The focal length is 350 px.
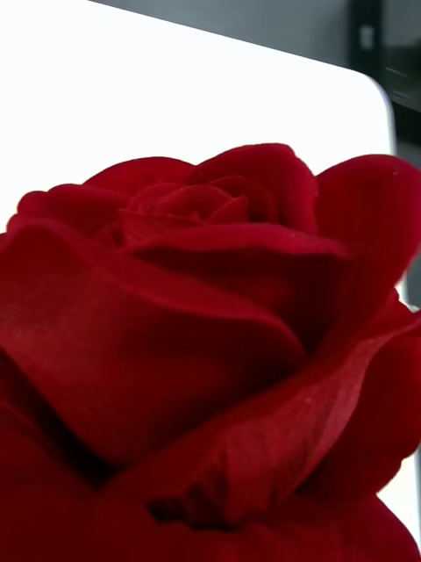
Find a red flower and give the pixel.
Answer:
[201, 351]

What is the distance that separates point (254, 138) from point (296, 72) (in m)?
0.106

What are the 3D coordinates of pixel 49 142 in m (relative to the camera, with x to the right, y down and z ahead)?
(-0.129, -0.115, 0.281)

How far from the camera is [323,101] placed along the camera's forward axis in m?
0.403

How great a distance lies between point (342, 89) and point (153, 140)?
26.0 cm

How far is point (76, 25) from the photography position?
0.966 ft

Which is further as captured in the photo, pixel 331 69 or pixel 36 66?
pixel 331 69

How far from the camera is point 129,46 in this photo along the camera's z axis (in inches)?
12.29

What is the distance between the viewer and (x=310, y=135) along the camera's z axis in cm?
39.2

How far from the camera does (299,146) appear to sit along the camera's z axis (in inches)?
15.06

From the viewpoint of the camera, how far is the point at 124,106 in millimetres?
307

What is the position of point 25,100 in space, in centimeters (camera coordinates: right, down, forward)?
(-14.6, -14.7, 27.5)

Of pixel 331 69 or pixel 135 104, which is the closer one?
pixel 135 104

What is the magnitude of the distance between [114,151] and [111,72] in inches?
2.85

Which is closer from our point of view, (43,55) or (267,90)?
(43,55)

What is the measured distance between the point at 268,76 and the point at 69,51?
204mm

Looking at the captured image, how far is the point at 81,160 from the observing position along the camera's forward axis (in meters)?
0.290

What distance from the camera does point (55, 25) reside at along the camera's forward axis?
0.288 meters
